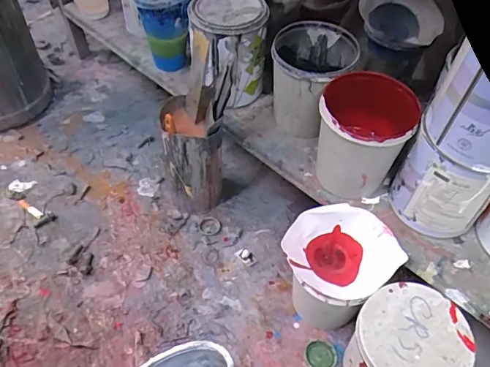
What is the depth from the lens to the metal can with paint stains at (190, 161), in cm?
64.9
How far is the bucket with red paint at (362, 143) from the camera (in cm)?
54.5
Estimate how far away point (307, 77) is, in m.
0.560
